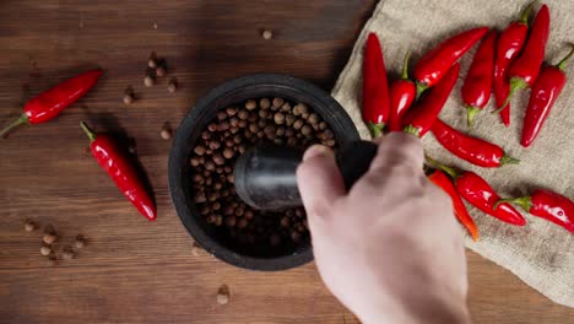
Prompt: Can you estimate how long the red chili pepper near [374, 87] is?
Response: Approximately 3 inches

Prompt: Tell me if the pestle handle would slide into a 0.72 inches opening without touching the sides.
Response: No

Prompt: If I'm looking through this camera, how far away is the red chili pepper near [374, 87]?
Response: Approximately 22 inches

